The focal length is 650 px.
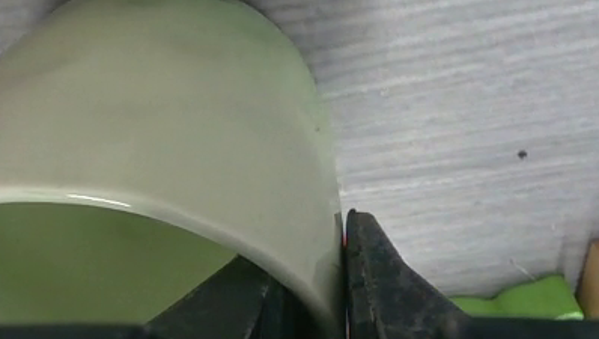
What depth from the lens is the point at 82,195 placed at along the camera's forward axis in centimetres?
8.8

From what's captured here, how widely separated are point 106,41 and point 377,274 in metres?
0.065

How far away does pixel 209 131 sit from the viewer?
0.347ft

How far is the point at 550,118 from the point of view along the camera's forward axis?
0.618 ft

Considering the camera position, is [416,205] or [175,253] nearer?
[175,253]

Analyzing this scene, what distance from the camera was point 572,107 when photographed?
18.7 cm

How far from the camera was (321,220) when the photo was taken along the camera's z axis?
0.367 feet

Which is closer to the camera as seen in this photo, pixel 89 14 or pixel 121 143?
pixel 121 143

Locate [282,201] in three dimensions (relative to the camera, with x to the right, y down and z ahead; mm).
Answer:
(-3, 5, 104)

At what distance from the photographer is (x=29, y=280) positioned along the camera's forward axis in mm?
151

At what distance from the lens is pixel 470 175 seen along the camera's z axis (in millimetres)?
200

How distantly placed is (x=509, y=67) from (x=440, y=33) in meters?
0.023

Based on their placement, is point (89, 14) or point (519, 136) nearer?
point (89, 14)

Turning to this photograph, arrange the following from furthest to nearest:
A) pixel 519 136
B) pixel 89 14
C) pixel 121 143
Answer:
1. pixel 519 136
2. pixel 89 14
3. pixel 121 143

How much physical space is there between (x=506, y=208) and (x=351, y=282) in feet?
0.406

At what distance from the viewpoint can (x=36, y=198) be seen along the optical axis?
0.088 meters

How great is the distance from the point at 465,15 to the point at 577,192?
0.076 metres

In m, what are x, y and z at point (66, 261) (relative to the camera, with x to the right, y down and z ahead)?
(-0.055, 0.022, 0.158)

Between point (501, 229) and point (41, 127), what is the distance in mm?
159

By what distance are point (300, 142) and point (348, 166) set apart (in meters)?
0.077

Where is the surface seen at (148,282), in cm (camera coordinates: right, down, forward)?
(-3.7, 2.8, 16.5)

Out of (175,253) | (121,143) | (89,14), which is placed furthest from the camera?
(175,253)

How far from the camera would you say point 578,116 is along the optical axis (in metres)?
0.189
